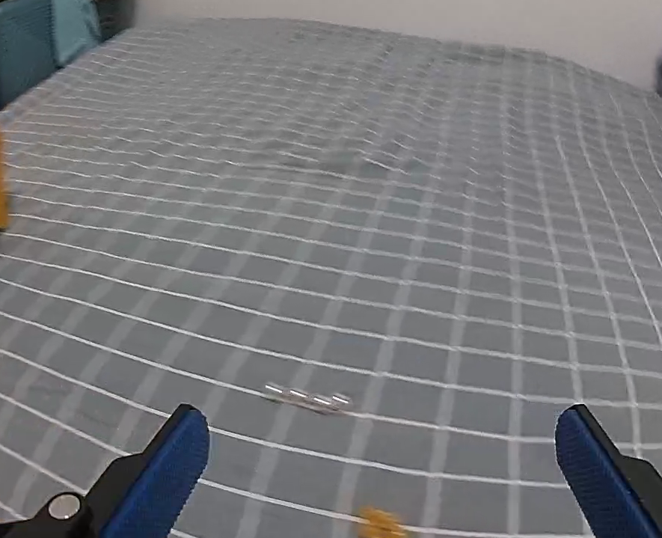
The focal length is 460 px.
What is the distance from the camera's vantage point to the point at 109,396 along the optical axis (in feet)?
0.933

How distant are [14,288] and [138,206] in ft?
0.560

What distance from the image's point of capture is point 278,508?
232mm

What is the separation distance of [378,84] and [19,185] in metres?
0.636

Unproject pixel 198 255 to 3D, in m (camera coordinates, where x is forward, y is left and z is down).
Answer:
(0.417, 0.123, -0.013)

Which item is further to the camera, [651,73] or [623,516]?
[651,73]

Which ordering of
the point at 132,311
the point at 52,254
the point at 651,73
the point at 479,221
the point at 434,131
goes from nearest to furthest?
1. the point at 132,311
2. the point at 52,254
3. the point at 479,221
4. the point at 434,131
5. the point at 651,73

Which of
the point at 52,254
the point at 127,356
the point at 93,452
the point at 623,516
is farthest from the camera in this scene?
the point at 52,254

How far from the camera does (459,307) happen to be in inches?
14.72

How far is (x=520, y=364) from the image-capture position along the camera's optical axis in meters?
0.322

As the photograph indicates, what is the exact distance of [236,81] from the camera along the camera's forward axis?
813mm

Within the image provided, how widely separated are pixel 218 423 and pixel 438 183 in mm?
402

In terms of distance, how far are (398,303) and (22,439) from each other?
311mm

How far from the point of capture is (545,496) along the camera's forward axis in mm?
233

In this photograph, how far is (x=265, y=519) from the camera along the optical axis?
0.742ft

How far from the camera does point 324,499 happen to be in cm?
23.7

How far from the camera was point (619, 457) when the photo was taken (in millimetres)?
78

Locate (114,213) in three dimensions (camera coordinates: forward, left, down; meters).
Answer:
(0.475, 0.244, -0.063)

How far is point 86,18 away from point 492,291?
1191mm

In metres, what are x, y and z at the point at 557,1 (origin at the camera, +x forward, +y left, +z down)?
(0.834, -0.496, -0.625)

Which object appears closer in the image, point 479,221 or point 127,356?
point 127,356

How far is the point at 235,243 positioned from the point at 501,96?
62.1cm

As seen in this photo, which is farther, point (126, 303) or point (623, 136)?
point (623, 136)
